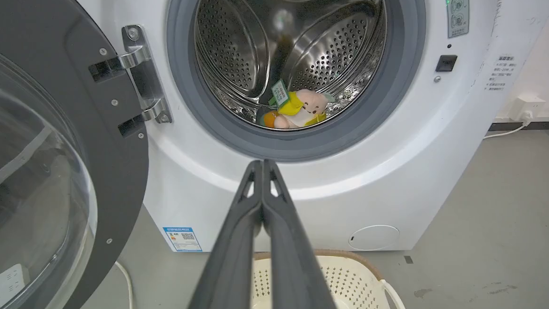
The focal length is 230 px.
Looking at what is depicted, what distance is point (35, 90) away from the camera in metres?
0.204

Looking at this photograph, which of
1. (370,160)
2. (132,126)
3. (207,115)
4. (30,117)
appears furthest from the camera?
(370,160)

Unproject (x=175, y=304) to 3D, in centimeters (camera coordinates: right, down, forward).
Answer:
(-23.3, 35.1, 52.5)

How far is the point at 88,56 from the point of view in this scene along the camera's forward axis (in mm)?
233

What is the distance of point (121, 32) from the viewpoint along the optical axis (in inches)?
11.15

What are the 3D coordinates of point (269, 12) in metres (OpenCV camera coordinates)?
(-0.015, -0.375, 0.600)

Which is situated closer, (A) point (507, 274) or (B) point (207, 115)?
(B) point (207, 115)

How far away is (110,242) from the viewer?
1.037 ft

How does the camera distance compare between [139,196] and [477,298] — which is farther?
[477,298]

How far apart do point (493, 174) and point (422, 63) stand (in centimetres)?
76.6

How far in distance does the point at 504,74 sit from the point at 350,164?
24.5cm

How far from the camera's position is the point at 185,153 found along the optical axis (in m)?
0.410

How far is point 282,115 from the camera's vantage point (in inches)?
20.25

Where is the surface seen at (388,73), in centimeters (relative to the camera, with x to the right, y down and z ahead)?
(16.7, -11.9, 34.3)

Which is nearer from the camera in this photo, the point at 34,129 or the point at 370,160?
the point at 34,129

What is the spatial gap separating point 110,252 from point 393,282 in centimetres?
59.2

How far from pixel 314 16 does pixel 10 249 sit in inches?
28.68

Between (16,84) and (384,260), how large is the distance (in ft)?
2.412

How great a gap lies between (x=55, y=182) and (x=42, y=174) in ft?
0.049

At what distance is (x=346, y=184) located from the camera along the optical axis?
1.453 feet

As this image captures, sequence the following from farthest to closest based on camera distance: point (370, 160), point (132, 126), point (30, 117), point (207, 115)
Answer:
point (370, 160) > point (207, 115) > point (132, 126) > point (30, 117)

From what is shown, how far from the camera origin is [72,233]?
253 millimetres

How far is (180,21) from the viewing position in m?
0.280
